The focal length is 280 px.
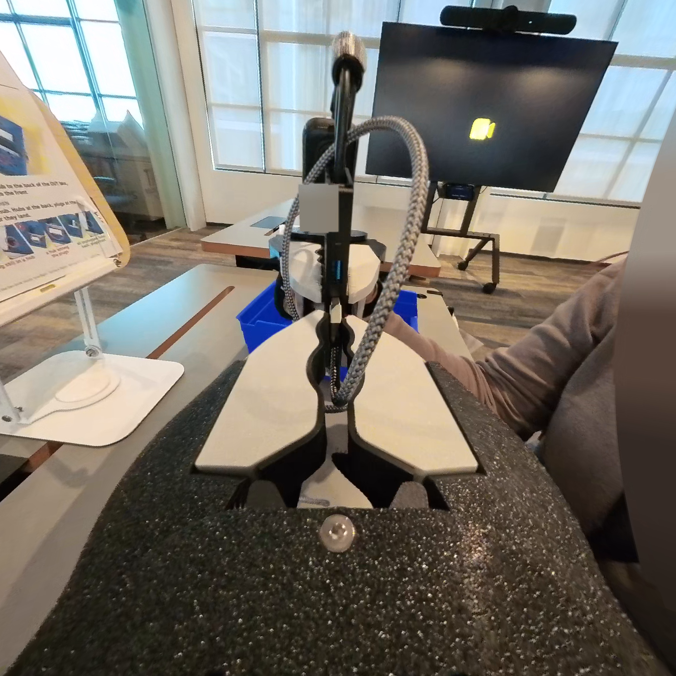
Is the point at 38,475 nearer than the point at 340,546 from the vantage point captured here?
No

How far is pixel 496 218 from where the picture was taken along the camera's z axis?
381.0cm

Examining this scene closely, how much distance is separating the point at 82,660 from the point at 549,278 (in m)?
4.240

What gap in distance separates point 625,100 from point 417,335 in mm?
4980

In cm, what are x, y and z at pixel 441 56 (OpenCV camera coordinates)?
(77.3, -210.5, 212.1)

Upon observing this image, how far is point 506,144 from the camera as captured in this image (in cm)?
237.6

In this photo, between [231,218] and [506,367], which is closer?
[506,367]

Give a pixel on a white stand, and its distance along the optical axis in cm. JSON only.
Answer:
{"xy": [134, 398], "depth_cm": 41.0}

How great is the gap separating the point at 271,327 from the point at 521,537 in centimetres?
40.8

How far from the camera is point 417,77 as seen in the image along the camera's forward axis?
2.196m

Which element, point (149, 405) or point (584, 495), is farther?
point (149, 405)

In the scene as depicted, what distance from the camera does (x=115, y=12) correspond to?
9.959ft

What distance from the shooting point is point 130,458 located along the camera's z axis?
33.7 cm

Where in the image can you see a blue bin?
(256,318)

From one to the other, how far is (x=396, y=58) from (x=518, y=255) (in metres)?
3.008

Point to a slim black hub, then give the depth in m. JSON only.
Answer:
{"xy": [336, 256], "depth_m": 0.129}

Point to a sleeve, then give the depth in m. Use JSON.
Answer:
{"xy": [530, 365], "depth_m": 0.334}

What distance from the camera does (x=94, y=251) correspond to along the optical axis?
0.400m

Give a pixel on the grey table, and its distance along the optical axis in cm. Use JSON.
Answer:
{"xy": [146, 329], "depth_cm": 57.3}

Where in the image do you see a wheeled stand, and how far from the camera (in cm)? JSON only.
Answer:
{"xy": [465, 223], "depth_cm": 274.8}

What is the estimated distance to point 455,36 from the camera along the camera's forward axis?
6.757ft

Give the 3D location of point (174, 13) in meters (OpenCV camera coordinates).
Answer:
(-1.787, -3.557, 3.106)

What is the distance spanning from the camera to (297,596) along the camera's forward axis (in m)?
0.041
